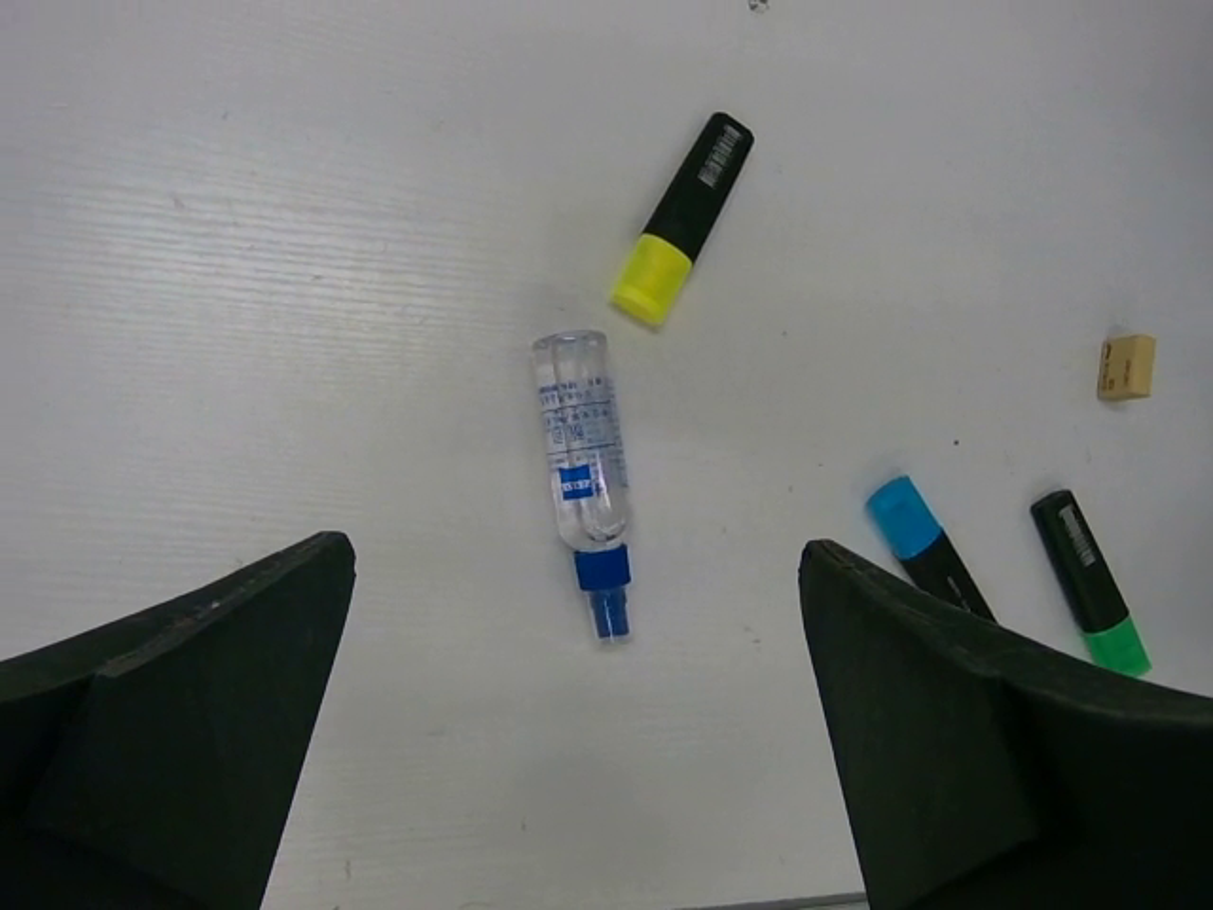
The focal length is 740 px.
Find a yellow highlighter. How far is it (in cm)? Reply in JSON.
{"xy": [683, 218], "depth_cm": 32.9}
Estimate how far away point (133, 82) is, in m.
0.29
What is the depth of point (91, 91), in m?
0.28
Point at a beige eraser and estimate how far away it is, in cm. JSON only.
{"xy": [1126, 366], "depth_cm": 38.9}
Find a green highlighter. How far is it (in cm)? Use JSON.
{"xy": [1088, 586], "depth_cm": 37.9}
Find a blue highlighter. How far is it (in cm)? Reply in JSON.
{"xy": [925, 543], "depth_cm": 35.2}
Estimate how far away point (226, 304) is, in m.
0.29
